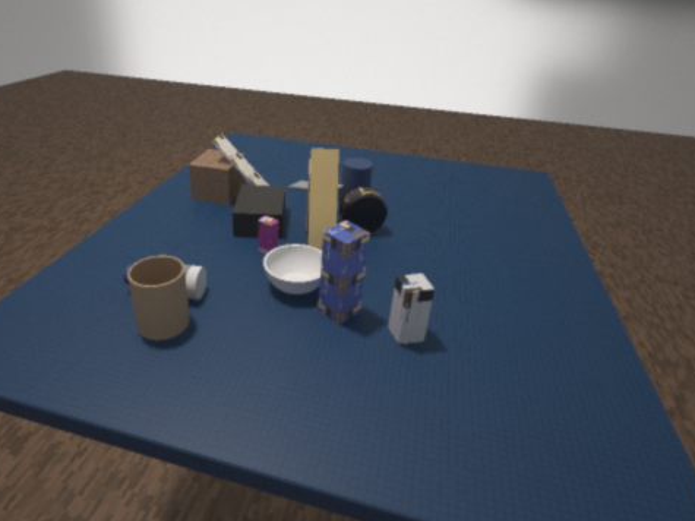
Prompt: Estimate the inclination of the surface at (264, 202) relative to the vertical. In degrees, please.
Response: 90°

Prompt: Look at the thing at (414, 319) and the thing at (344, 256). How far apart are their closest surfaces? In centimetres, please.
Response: 4.7 centimeters

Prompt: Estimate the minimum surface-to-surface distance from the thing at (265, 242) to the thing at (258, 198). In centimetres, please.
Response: 3.5 centimeters

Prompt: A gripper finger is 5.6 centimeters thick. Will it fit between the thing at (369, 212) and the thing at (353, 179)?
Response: Yes

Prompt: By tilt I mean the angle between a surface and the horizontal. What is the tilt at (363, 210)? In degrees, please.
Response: 90°

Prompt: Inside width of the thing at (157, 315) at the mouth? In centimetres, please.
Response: 6.5 centimeters

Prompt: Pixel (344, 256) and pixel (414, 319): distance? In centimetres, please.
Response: 12.2 centimeters

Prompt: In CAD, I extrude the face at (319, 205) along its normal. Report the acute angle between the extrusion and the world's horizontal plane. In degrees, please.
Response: 32°

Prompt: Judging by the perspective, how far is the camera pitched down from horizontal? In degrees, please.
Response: 33°

